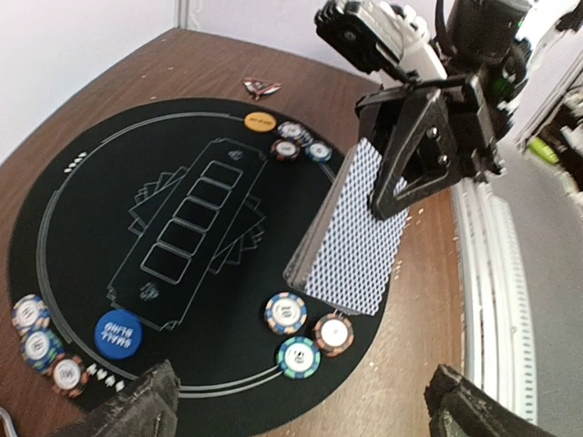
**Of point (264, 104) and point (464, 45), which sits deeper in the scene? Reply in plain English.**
Of point (264, 104) and point (464, 45), the one sitting further away is point (264, 104).

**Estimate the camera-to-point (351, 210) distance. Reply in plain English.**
The estimated depth of point (351, 210) from the camera is 158 millimeters.

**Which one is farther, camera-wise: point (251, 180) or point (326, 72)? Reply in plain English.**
From the camera's viewpoint, the farther of point (251, 180) and point (326, 72) is point (326, 72).

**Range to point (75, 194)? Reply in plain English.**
Point (75, 194) lies at roughly 314 millimeters from the camera.

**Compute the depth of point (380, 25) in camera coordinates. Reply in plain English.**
The depth of point (380, 25) is 147 millimeters.

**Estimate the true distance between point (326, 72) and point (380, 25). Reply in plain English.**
Measured point to point, point (326, 72) and point (380, 25) are 538 millimeters apart.

